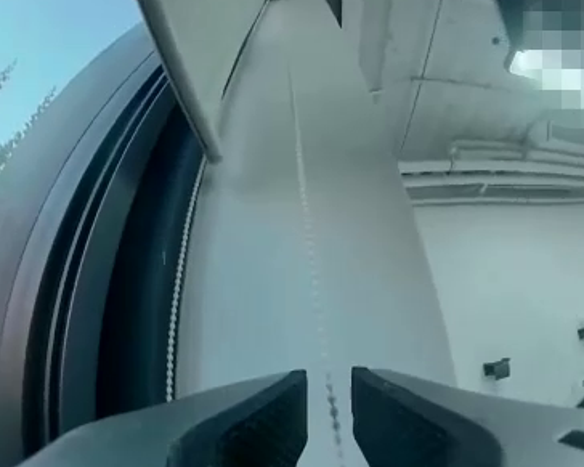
Tell me the depth offset from pixel (321, 169) to pixel (334, 69). Measure in m. A rough figure will do.
Answer:
0.12
Tell me the depth offset from pixel (262, 124) to pixel (417, 127). Measure in m. A rough figure will do.
Answer:
1.36
Tell me the depth offset from pixel (329, 385) to pixel (417, 40). Measure in m. A rough figure will do.
Answer:
0.99
Depth reading at pixel (507, 292), in m? A rough figure will do.
Answer:
1.44
